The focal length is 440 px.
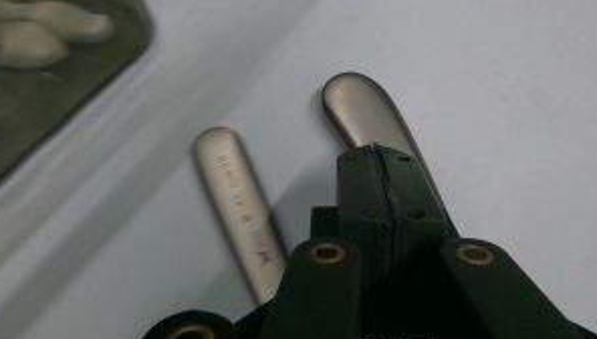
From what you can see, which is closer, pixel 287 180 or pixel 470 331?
pixel 470 331

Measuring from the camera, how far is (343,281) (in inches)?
2.45

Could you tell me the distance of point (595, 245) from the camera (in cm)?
10.9

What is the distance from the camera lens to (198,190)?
114mm

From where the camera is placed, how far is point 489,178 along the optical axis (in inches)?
4.53

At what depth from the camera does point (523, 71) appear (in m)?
0.126

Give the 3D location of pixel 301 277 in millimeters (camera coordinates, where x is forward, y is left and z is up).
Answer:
(63, -1, -15)

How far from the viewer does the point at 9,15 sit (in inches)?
3.46

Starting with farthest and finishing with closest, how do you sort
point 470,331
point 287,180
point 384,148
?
point 287,180 > point 384,148 > point 470,331

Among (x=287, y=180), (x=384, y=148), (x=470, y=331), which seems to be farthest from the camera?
(x=287, y=180)

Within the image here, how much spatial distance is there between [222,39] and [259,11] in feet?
0.048

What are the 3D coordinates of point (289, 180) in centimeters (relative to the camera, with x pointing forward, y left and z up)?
(11.5, 0.2, -0.3)

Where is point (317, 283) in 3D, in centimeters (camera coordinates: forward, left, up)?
(6.2, -0.3, -1.6)

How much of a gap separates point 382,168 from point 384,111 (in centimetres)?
2.5

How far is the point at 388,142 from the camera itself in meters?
0.099

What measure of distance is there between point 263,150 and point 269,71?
2.4 centimetres

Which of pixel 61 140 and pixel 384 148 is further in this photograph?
pixel 61 140

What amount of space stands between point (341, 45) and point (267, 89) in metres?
0.026

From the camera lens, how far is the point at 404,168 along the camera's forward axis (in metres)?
0.087

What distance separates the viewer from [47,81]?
10.6cm

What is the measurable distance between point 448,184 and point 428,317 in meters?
0.049
